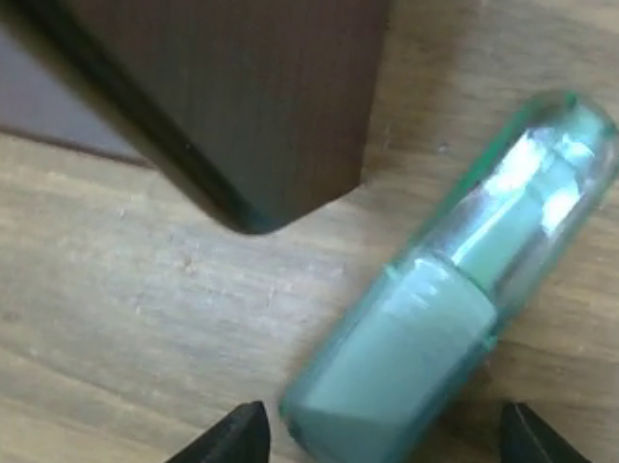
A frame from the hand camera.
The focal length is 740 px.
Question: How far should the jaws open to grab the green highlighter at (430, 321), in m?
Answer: approximately 0.023 m

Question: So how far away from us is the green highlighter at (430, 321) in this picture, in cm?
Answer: approximately 13.6 cm

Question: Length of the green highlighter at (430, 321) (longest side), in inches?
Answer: approximately 3.3 in

